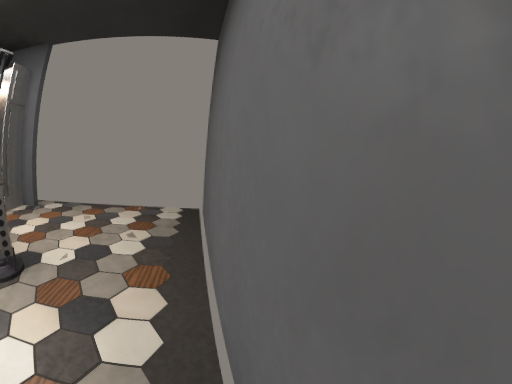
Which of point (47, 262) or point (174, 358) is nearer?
point (174, 358)

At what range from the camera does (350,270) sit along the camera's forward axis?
0.719 ft

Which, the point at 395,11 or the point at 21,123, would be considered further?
the point at 21,123

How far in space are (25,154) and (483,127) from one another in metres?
4.991

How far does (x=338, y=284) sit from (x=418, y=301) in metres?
0.111

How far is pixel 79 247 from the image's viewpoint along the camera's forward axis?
1898 millimetres

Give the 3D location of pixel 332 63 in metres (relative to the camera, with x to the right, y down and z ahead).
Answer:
(0.098, -0.165, 0.257)

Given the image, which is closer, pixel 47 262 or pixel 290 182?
pixel 290 182

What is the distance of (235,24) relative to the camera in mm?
1279

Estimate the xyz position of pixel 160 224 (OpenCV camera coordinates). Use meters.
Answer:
(-1.321, 0.449, 3.028)

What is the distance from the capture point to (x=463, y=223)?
0.347 ft

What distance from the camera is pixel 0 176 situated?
101.2cm

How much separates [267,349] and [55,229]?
3100 mm

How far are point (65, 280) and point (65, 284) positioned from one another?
6.4 cm

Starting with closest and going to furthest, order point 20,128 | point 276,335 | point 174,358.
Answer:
point 276,335
point 174,358
point 20,128

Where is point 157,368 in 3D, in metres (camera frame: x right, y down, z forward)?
(-0.477, 0.854, 0.834)

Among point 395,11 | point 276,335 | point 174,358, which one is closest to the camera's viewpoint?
point 395,11

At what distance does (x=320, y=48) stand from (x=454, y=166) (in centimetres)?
25.7

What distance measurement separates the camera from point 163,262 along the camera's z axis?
1.968 m

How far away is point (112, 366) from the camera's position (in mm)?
754

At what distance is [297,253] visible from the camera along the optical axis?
345mm

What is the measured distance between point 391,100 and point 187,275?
76.62 inches

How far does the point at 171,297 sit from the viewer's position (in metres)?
1.468
